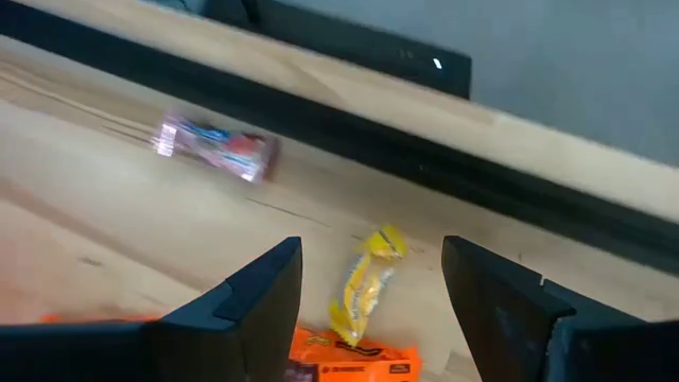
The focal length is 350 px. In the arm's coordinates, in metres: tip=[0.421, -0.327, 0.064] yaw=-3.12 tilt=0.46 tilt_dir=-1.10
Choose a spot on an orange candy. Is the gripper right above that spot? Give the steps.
Orange candy: at (350, 360)
Spot straight below the gripper: (394, 238)
Error right in the image ≈ -0.018 m
Error up in the image ≈ -0.053 m
Image right, in the arm's axes = (cos(yaw), sin(yaw)) = (cos(-3.12), sin(-3.12)) = (-1.000, -0.022)
Image up, in the arm's axes = (-sin(yaw), cos(yaw)) = (0.022, -1.000)
Move = error right * image right + error up * image up = -0.018 * (-1.000, -0.022) + (-0.053) * (0.022, -1.000) = (0.017, 0.053) m
New position = tip + move = (0.421, -0.327) + (0.017, 0.053) = (0.438, -0.274) m
Length of the move = sqrt(0.017^2 + 0.053^2) = 0.056 m
Lined up (within 0.02 m)? 0.056 >= 0.02, so no
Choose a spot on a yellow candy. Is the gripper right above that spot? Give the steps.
Yellow candy: at (365, 281)
Spot straight below the gripper: (394, 238)
Error right in the image ≈ -0.013 m
Error up in the image ≈ -0.020 m
Image right, in the arm's axes = (cos(yaw), sin(yaw)) = (cos(-3.12), sin(-3.12)) = (-1.000, -0.022)
Image up, in the arm's axes = (-sin(yaw), cos(yaw)) = (0.022, -1.000)
Move = error right * image right + error up * image up = -0.013 * (-1.000, -0.022) + (-0.020) * (0.022, -1.000) = (0.013, 0.020) m
New position = tip + move = (0.421, -0.327) + (0.013, 0.020) = (0.434, -0.307) m
Length of the move = sqrt(0.013^2 + 0.020^2) = 0.024 m
Lined up (within 0.02 m)? 0.024 >= 0.02, so no
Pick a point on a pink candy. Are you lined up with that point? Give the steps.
Pink candy: at (216, 149)
Spot straight below the gripper: (394, 238)
Error right in the image ≈ -0.091 m
Error up in the image ≈ 0.045 m
Image right, in the arm's axes = (cos(yaw), sin(yaw)) = (cos(-3.12), sin(-3.12)) = (-1.000, -0.022)
Image up, in the arm's axes = (-sin(yaw), cos(yaw)) = (0.022, -1.000)
Move = error right * image right + error up * image up = -0.091 * (-1.000, -0.022) + 0.045 * (0.022, -1.000) = (0.092, -0.043) m
New position = tip + move = (0.421, -0.327) + (0.092, -0.043) = (0.513, -0.370) m
Length of the move = sqrt(0.092^2 + (-0.043)^2) = 0.102 m
Lined up (within 0.02 m)? 0.102 >= 0.02, so no
